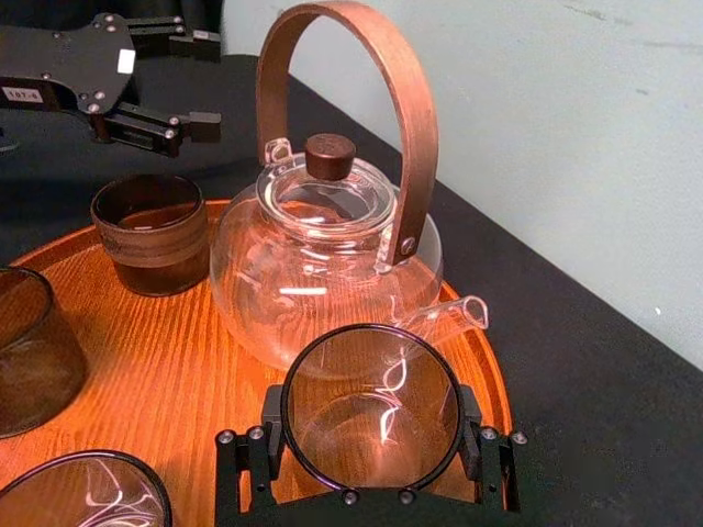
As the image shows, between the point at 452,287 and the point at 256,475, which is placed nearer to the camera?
the point at 256,475

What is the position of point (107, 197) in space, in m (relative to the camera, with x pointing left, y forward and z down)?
(0.165, 0.287, -0.049)

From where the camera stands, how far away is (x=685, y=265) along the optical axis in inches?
11.37

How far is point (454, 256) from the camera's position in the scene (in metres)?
0.367

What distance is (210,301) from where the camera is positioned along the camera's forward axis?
302 millimetres

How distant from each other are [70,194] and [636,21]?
0.458m

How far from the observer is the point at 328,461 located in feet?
0.614

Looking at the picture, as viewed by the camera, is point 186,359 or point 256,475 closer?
point 256,475

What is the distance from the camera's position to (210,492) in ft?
0.677

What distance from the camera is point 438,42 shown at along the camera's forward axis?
0.408 meters

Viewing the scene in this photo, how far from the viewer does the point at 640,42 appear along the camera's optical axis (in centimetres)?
27.1

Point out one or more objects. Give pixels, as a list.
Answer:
- glass [371, 387]

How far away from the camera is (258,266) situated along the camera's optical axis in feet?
0.767

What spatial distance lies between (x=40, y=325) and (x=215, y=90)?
499 millimetres

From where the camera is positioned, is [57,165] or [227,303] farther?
[57,165]

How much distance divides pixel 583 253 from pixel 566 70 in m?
0.141

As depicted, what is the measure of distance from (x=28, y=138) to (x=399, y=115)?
0.472 m

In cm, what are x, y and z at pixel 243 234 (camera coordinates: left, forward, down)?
(6.2, 24.4, -2.0)
